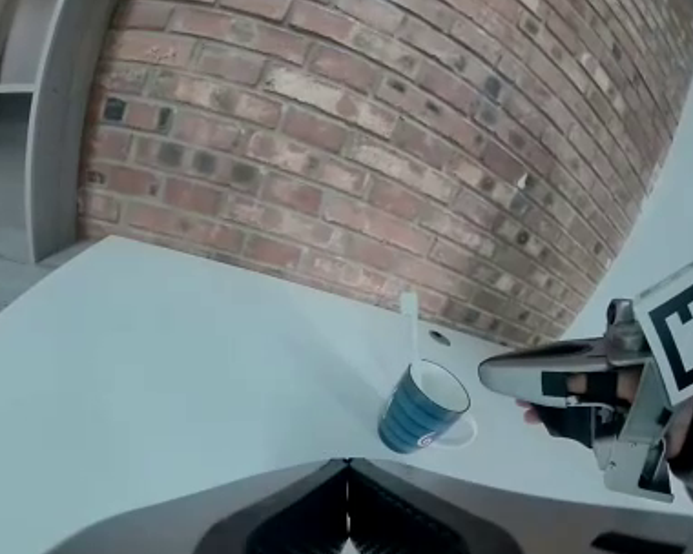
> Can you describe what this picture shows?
A mug with a white-handled item standing in it sits on a pale table by a brick wall, with another gripper-like device on the right.
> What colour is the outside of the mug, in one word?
Blue
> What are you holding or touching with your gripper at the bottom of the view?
Nothing, as far as visible
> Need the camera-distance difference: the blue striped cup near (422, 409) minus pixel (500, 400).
I'd say -235 mm.
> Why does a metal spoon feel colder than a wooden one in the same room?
Metal conducts heat away from your hand faster than wood does.
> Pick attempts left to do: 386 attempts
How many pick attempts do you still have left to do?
I have 386 pick attempts left to do.
